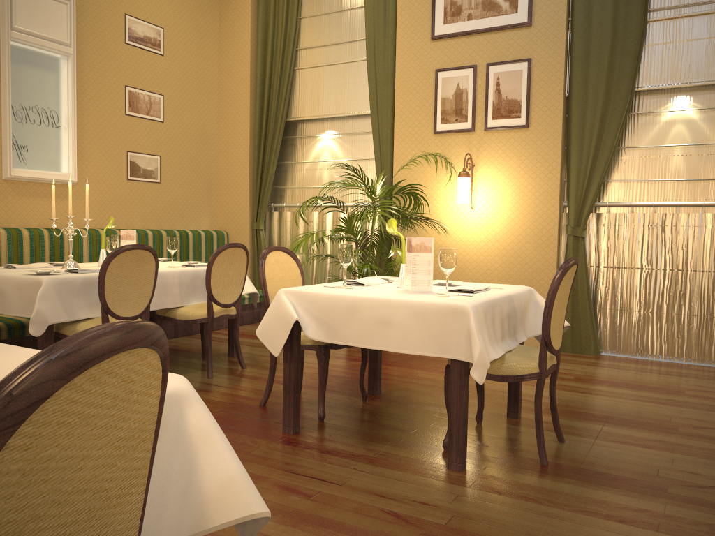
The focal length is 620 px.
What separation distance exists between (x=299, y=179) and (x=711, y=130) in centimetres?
414

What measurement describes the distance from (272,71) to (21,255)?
3378 mm

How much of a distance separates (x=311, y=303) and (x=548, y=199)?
3250 millimetres

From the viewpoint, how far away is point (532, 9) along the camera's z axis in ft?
18.1

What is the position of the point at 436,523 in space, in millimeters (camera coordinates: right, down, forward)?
(286, 931, 2253)

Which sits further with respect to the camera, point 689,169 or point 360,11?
point 360,11

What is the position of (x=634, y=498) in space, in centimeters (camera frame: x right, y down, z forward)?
(112, 93, 250)

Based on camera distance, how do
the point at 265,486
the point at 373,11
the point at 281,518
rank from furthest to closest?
1. the point at 373,11
2. the point at 265,486
3. the point at 281,518

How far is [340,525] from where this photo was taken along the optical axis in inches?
87.7

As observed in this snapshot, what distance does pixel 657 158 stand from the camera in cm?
529

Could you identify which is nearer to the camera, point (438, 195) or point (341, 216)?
point (438, 195)

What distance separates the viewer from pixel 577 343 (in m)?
5.50

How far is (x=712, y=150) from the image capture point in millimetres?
5089

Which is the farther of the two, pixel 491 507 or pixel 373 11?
pixel 373 11

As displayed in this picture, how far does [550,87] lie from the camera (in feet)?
18.0

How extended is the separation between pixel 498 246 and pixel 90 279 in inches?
140

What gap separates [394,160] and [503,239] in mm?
1381

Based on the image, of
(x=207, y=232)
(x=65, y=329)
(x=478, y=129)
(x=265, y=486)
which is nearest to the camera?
(x=265, y=486)

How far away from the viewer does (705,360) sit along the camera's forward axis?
513 cm

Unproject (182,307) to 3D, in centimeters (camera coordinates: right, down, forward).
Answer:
(-126, 28, 445)

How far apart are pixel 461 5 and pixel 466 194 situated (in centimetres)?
182

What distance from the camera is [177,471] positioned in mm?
1131

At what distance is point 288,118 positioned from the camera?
7.04 metres
